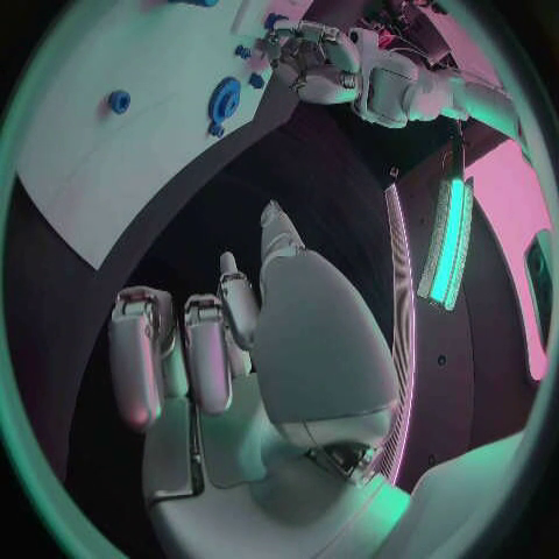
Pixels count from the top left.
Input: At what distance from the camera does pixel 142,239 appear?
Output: Approx. 8.1 inches.
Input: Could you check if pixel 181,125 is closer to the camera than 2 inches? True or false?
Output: False.
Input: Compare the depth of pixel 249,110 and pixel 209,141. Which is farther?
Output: Pixel 249,110.
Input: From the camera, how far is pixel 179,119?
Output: Approx. 5.1 inches.
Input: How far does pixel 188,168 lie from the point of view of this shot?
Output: Approx. 8.8 inches.
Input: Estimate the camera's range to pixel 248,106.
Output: Approx. 9.8 inches.
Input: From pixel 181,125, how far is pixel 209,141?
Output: Approx. 3.7 inches.
